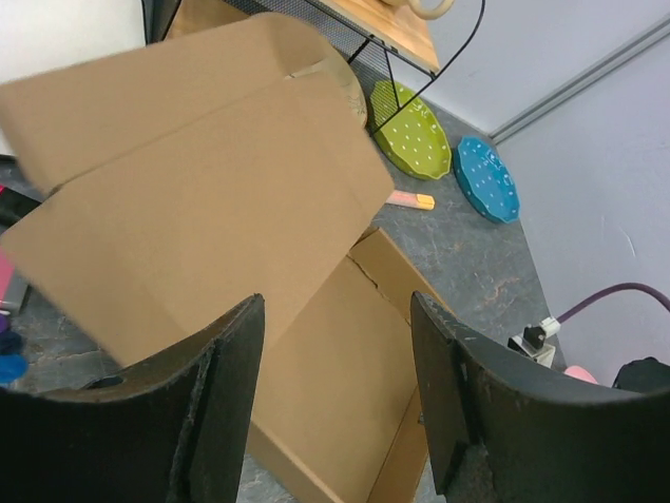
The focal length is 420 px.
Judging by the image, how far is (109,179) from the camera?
0.873 ft

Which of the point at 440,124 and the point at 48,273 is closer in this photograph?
the point at 48,273

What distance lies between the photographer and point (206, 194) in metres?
0.31

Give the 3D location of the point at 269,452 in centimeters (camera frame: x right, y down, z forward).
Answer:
(-5.2, 15.9, 32.5)

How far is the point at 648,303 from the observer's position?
2.328 feet

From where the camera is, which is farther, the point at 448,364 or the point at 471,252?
the point at 471,252

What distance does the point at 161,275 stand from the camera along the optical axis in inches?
10.94

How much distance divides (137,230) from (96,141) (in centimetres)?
6.1

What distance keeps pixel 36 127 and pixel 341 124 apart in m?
0.28

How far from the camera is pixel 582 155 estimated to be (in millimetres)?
840

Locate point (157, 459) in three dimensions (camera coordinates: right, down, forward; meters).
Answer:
(-0.028, 0.033, 0.065)

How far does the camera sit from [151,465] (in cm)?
6.3

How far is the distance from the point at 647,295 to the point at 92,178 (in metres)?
0.85

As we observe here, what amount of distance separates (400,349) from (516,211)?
1.587ft

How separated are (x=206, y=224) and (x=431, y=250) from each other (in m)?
0.41

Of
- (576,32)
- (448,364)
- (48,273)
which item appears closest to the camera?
(448,364)

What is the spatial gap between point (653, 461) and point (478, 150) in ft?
2.93

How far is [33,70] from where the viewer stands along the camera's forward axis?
34.9cm

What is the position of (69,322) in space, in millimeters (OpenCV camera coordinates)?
(-199, 53, 309)

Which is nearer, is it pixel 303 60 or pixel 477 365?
pixel 477 365

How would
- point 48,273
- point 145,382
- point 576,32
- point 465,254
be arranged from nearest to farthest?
point 145,382, point 48,273, point 465,254, point 576,32

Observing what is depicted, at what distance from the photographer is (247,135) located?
351 mm

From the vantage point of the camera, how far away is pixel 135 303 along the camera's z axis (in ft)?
0.87
